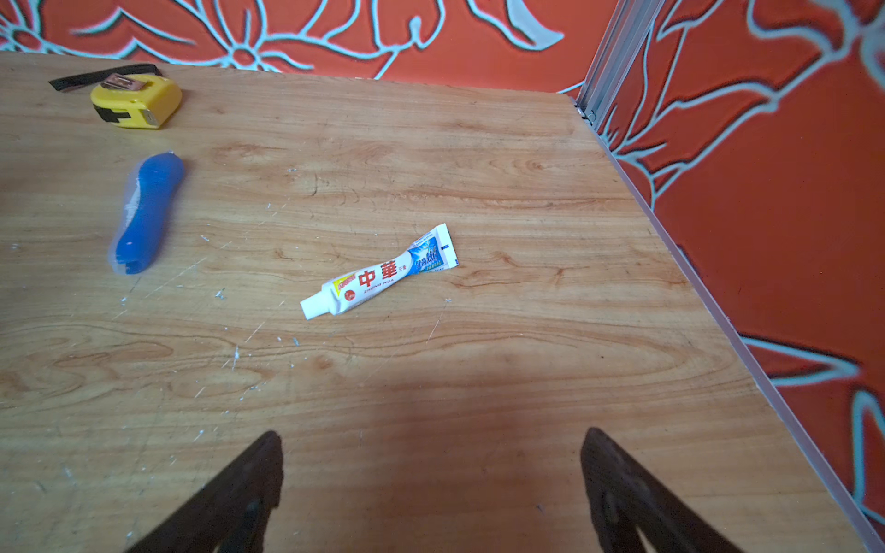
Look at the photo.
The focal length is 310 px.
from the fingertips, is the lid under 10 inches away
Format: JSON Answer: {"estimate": true}
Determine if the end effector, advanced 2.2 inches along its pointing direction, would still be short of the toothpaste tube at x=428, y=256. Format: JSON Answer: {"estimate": true}
